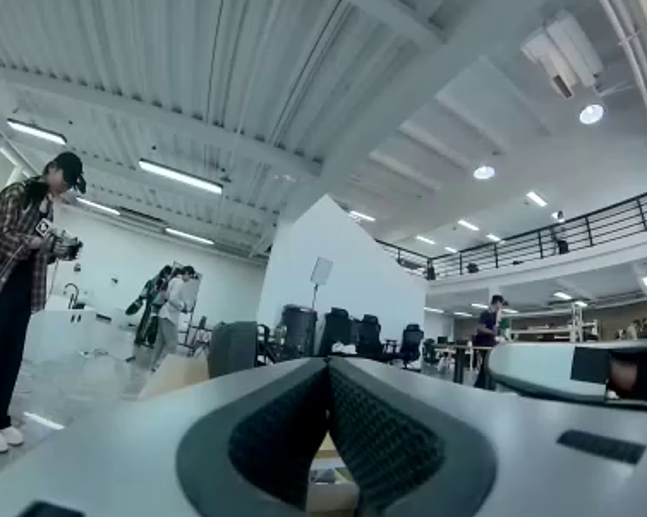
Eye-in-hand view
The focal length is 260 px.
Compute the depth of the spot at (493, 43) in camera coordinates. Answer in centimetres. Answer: 107.6cm
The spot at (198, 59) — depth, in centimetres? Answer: 173.8cm
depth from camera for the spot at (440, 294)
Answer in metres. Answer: 5.616m
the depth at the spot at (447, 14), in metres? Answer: 1.191m
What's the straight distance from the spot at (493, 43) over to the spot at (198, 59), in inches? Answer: 89.0in
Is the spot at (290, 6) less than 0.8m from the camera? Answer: no
